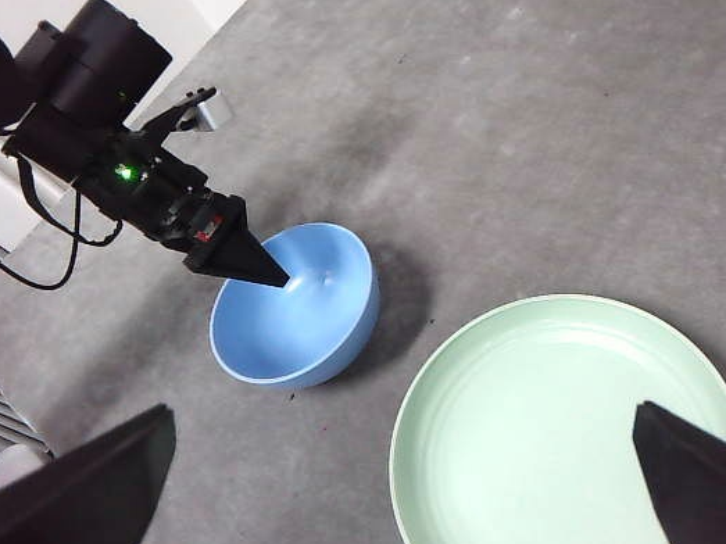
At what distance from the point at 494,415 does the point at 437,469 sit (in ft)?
0.162

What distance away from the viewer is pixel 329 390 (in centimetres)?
46.7

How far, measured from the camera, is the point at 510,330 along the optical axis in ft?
1.359

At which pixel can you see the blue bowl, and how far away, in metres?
[304, 317], 0.500 metres

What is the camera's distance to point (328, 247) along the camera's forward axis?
496mm

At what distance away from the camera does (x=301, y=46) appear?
75.3cm

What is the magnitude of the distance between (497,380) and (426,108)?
297mm

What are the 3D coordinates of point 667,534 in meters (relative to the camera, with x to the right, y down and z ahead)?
(0.053, 0.046, 0.106)

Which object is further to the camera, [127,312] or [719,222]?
[127,312]

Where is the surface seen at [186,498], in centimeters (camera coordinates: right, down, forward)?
(-12.9, 16.7, 47.1)

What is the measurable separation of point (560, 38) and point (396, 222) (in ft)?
0.768

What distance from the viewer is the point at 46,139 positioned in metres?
0.390

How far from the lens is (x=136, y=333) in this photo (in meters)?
0.598

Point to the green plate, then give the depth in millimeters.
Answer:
[565, 448], 366 millimeters

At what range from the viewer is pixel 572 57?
54.7 cm

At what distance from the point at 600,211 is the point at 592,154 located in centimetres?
5.7

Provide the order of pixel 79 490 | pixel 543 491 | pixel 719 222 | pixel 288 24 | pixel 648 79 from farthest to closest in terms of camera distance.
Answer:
pixel 288 24
pixel 648 79
pixel 719 222
pixel 543 491
pixel 79 490

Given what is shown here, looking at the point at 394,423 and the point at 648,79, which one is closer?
the point at 394,423

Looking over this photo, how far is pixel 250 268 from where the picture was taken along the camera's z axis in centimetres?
47.4
